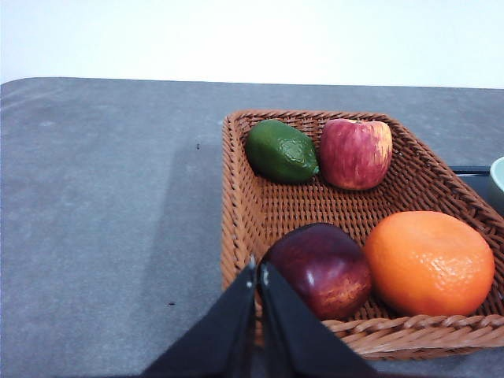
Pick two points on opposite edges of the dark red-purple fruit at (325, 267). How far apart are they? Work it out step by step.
Real size ≈ 5.8 cm
Edges: (292, 231), (360, 305)
Apparent size = √((360 - 292)² + (305 - 231)²) = 100 px
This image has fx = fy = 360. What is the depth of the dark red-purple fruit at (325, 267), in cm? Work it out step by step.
Distance = focal length · real size / apparent size = 360 · 5.8 / 100 = 20.9 cm
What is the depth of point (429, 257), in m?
0.21
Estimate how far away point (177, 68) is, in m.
0.68
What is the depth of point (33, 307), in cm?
24.7
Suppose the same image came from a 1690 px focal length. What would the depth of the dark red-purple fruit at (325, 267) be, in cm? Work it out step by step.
Distance = focal length · real size / apparent size = 1690 · 5.8 / 100 = 98.0 cm
